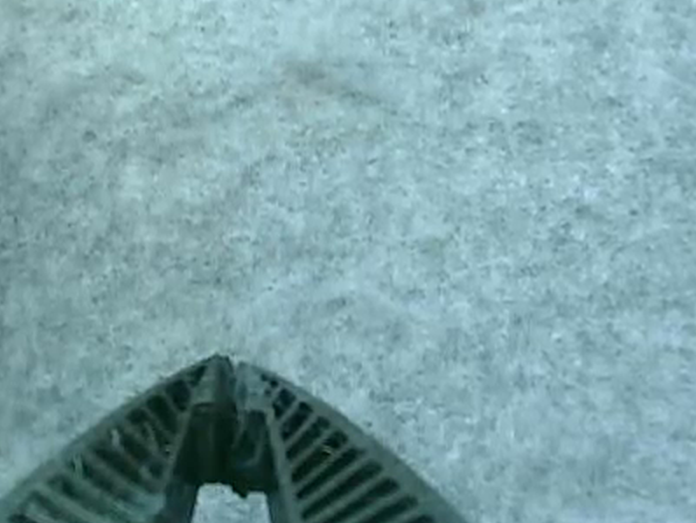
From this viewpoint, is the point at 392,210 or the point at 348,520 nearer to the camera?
the point at 348,520

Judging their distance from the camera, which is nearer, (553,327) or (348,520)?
(348,520)

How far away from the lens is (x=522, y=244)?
18.1cm

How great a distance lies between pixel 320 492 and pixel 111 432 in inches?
1.14

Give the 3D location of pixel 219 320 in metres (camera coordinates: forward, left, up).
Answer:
(0.172, 0.028, -0.013)

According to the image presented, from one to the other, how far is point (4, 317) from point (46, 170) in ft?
0.123

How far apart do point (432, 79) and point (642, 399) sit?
0.289 ft

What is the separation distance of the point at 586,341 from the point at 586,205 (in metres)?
0.033

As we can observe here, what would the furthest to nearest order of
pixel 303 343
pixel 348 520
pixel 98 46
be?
pixel 98 46 > pixel 303 343 > pixel 348 520

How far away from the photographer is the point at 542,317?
175 mm

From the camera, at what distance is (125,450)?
3.97 inches

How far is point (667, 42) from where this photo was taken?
0.203 m

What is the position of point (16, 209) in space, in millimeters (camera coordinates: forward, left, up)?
(181, 78, 12)

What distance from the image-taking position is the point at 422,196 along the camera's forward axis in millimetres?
185

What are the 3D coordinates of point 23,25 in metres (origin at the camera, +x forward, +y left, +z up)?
(0.202, 0.086, 0.063)

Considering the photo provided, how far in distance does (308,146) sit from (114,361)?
0.068 metres

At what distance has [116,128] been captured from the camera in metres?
0.190

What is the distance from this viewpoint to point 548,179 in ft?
0.616

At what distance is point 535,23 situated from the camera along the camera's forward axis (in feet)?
0.672

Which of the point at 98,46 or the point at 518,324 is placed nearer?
the point at 518,324

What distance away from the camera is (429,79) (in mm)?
198

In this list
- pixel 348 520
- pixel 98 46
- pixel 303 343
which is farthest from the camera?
pixel 98 46
